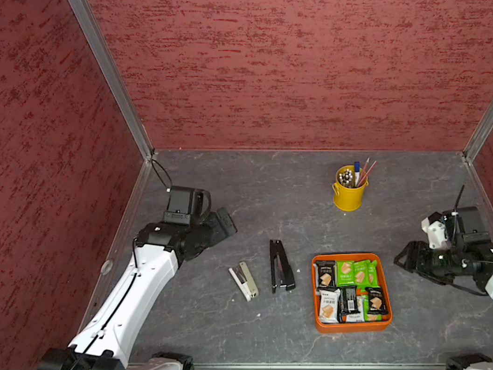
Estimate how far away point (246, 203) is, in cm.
109.3
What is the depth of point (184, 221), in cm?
62.4
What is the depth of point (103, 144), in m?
0.99
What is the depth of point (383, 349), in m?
0.82
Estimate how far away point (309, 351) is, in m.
0.81
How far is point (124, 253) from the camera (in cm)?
97.7
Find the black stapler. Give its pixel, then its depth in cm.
(282, 277), 90.8 cm
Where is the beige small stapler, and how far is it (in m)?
(246, 285), 0.889 m
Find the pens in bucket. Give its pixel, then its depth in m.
(356, 176), 1.040 m
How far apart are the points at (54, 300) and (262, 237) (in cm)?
53.0
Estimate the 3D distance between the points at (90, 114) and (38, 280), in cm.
44.6
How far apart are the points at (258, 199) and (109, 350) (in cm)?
71.4
